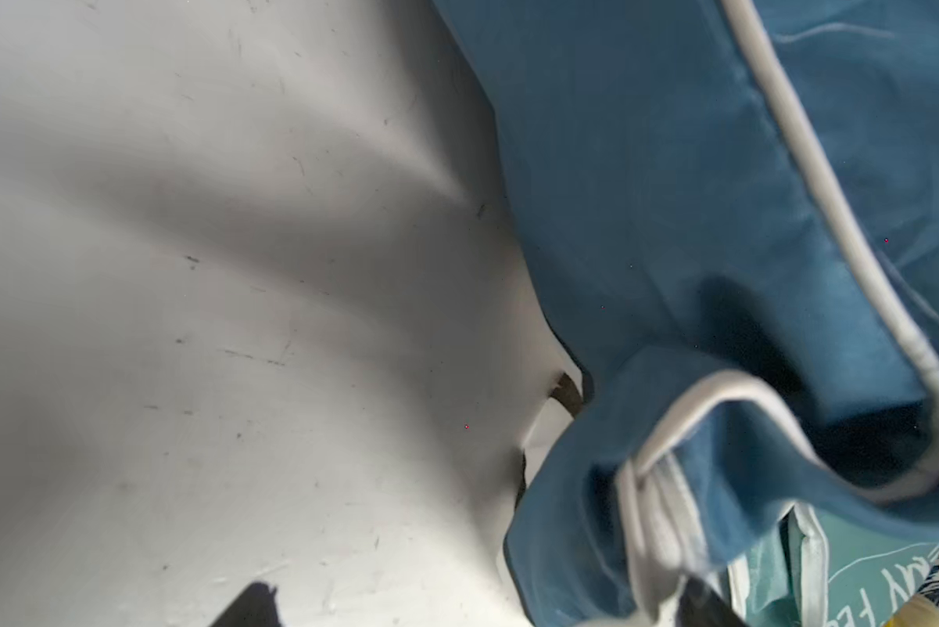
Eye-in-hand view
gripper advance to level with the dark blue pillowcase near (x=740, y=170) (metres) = 0.023
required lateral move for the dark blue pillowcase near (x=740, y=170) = right
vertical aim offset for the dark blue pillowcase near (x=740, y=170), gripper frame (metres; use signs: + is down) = -0.068
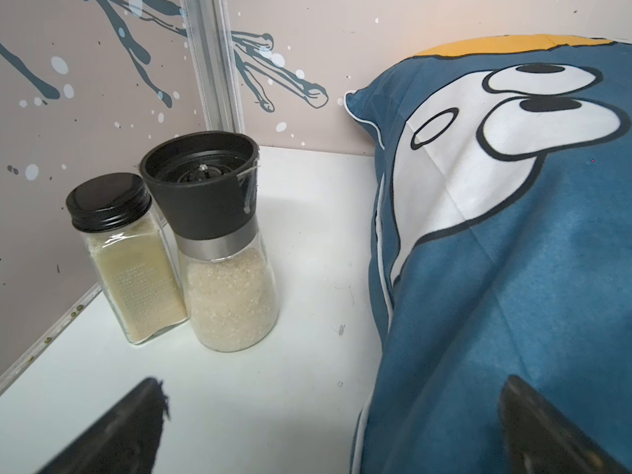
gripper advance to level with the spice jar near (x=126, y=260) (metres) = 0.102
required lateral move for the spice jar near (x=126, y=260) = left
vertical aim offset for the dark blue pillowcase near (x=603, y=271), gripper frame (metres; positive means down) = -0.023
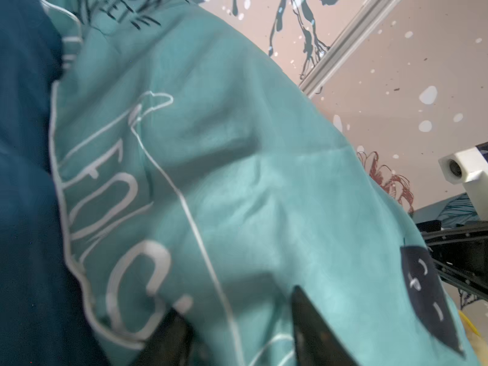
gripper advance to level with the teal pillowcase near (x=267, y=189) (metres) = 0.030
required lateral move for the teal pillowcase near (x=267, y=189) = right
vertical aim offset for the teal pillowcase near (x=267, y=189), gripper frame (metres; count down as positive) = -0.036
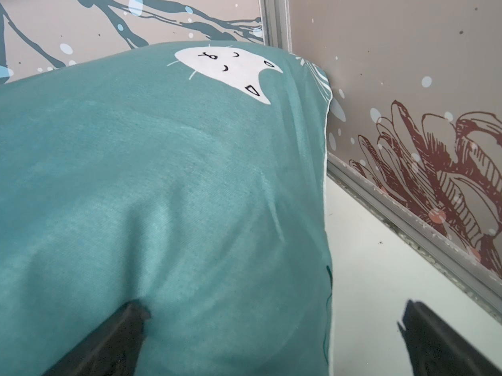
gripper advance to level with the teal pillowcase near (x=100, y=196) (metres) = 0.020
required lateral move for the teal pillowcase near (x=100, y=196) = left
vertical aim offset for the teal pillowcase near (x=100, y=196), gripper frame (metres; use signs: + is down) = -0.034
